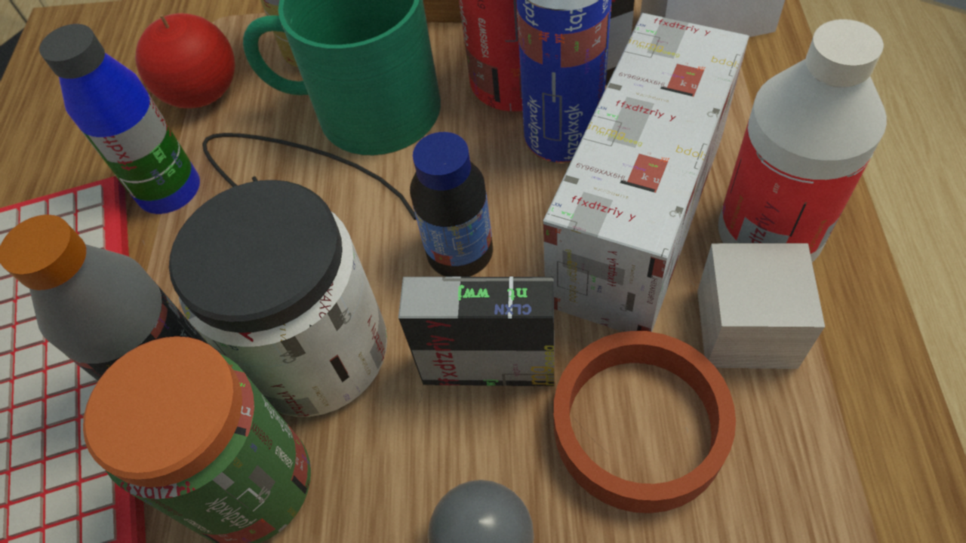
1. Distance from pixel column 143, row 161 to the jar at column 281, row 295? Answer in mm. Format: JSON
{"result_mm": 200}
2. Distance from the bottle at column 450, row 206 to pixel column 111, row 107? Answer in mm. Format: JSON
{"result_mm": 208}
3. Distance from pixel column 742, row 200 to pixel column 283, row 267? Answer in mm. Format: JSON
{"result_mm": 252}
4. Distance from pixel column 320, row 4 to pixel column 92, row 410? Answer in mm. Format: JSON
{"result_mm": 314}
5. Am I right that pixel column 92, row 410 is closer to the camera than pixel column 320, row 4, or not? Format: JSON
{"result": true}
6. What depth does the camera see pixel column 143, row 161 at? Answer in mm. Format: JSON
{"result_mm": 479}
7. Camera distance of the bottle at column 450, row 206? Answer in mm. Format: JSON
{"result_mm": 415}
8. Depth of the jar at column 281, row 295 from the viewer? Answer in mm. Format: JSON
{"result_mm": 342}
